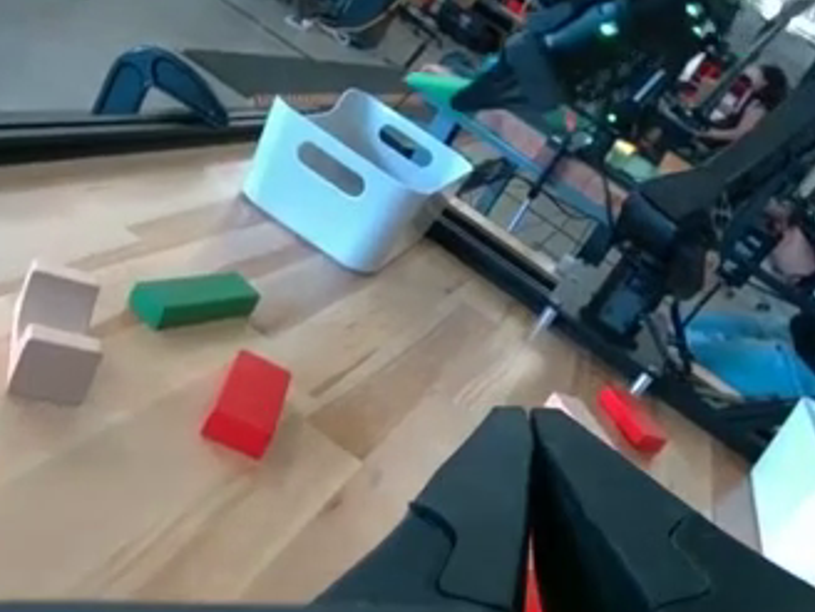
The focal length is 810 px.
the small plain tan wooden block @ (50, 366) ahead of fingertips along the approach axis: 206 mm
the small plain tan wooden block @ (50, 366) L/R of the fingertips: Left
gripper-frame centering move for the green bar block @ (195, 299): 161 mm to the left; 90 mm down
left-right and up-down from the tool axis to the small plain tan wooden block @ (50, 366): 183 mm to the left; 80 mm down
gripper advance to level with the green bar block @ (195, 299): 318 mm
